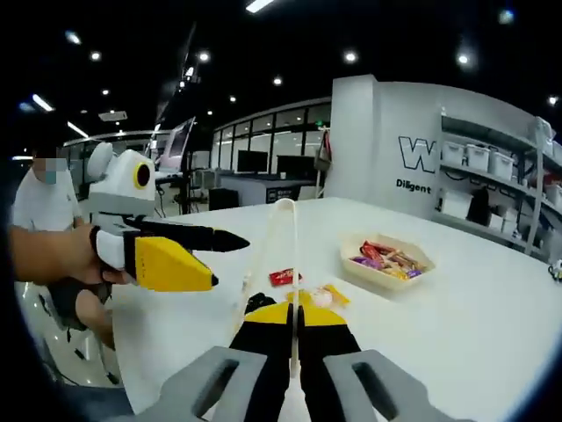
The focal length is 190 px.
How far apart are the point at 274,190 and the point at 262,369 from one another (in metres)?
2.34

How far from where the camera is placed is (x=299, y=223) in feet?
1.90

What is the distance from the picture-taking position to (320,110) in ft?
11.06

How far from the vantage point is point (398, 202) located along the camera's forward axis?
2.36 metres

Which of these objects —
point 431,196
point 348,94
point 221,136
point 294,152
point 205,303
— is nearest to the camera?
point 205,303

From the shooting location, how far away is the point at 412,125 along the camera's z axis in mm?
1984

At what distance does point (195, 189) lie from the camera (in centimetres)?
412.8

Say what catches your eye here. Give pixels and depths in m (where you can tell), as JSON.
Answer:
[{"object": "round white table", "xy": [457, 333]}, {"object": "tray", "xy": [419, 262], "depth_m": 0.314}, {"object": "red packet", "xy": [284, 276], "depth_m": 0.270}]

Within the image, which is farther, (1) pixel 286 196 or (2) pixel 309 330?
(1) pixel 286 196

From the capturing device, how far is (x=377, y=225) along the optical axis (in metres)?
0.64

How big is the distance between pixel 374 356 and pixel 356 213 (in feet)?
2.64

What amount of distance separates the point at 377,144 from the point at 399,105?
2.533 ft

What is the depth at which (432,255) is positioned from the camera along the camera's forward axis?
39.3cm

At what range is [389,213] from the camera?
0.90 meters

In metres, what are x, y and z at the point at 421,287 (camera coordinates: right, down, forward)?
(0.237, 0.121, 0.260)

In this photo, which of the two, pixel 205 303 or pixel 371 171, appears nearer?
pixel 205 303

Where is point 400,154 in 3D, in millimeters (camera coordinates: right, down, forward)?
(1569, -949, 2201)

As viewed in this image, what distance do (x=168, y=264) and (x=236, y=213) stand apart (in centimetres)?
58.0
